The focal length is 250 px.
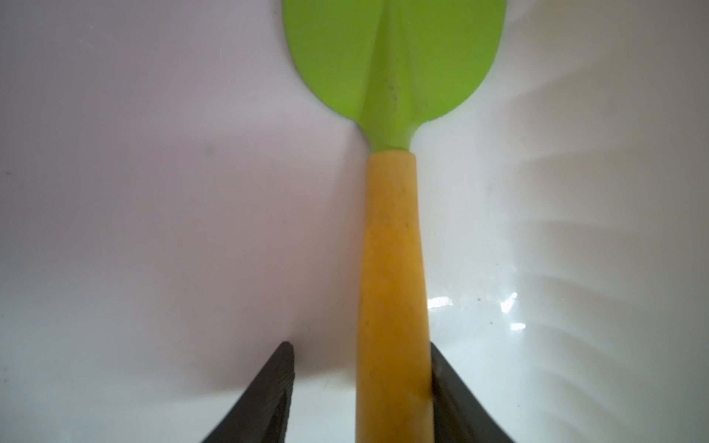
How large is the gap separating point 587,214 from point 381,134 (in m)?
0.066

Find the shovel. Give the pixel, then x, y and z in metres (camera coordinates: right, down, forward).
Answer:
[391,268], at (0.011, 0.015, 0.077)

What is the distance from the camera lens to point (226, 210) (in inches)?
3.42

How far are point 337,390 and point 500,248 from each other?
8.6 centimetres

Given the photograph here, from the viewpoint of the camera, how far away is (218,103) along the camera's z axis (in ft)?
0.263

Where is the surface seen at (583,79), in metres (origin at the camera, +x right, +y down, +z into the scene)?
(0.061, -0.034, 0.066)

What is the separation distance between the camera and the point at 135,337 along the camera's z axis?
9.1cm

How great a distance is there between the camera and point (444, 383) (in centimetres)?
7.2

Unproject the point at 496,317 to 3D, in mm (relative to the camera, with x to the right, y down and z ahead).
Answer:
(59, 39, 104)

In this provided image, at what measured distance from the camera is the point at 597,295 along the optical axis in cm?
7.8

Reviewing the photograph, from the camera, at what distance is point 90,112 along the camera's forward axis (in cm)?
7.7

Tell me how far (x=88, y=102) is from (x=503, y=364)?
17.8cm

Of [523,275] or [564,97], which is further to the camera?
[523,275]

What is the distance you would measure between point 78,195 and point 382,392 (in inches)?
4.45

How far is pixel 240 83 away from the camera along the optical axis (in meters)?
0.080

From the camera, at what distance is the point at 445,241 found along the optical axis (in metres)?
0.096

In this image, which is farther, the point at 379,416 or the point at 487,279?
the point at 487,279
